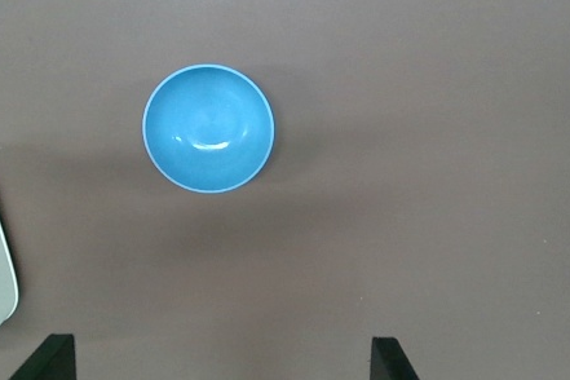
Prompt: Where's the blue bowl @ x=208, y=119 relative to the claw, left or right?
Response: left

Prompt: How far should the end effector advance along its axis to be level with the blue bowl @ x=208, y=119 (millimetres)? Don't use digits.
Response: three hundred ninety-three millimetres

